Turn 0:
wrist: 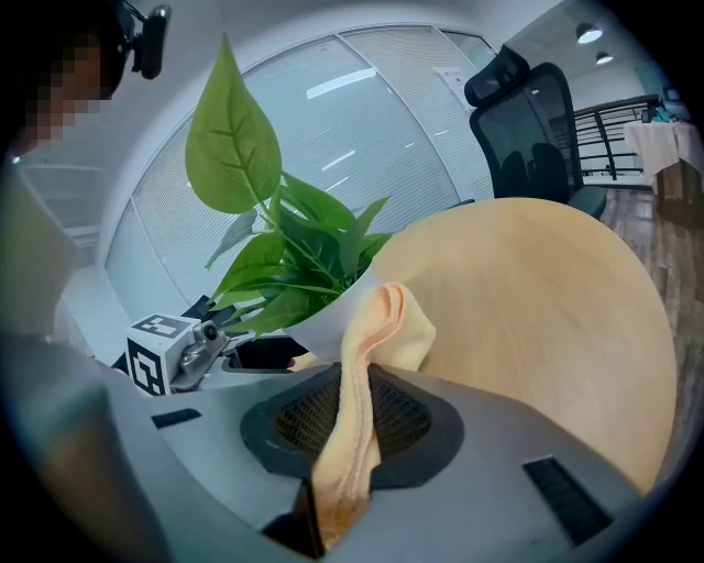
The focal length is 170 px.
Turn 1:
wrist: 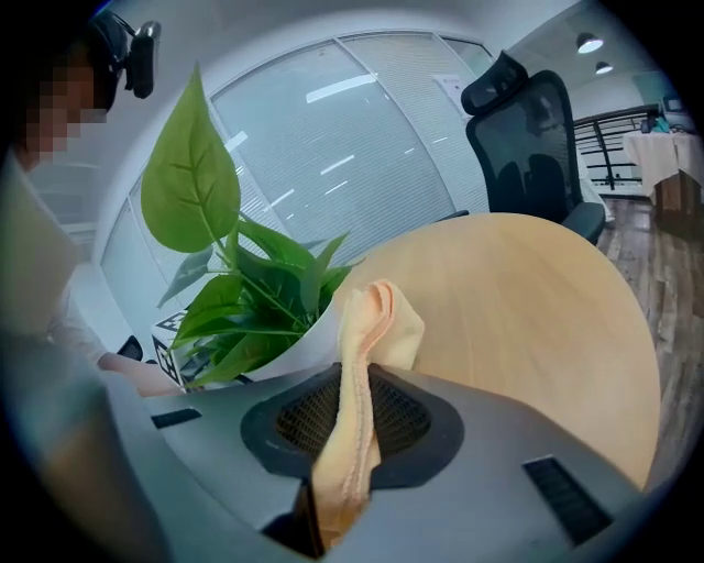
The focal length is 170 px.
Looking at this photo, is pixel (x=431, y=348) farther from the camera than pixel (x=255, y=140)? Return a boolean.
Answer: False
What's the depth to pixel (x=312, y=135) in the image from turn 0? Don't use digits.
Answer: Eighty-three centimetres
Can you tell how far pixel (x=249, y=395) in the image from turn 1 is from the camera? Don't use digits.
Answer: Six centimetres
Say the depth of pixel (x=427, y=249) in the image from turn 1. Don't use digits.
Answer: Forty-two centimetres
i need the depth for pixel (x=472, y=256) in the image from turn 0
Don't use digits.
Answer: Twenty-five centimetres
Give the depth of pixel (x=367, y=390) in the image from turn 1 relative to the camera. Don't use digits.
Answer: Ten centimetres
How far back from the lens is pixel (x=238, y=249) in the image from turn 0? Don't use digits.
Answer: Ninety-seven centimetres
